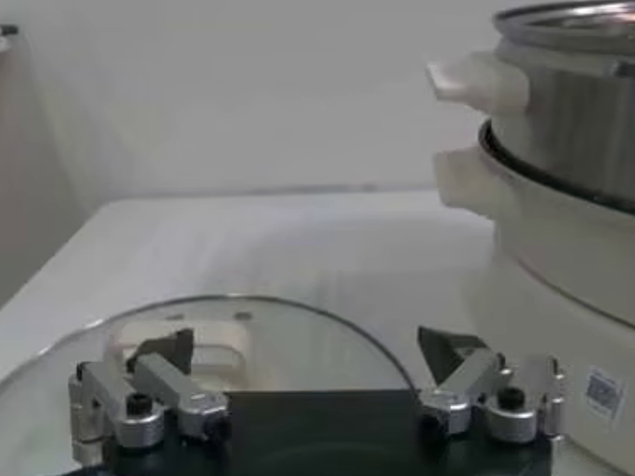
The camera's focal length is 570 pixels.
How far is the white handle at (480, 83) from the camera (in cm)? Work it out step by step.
True size ≈ 4.8 cm
Edge pixels: (431, 83), (528, 83)
Size in the image = 528 - 431 = 97 px
Depth = focal length · true size / size in the image = 570 · 4.8 / 97 = 28.2 cm
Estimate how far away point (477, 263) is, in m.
0.520
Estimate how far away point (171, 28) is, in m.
0.666
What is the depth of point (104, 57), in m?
0.688
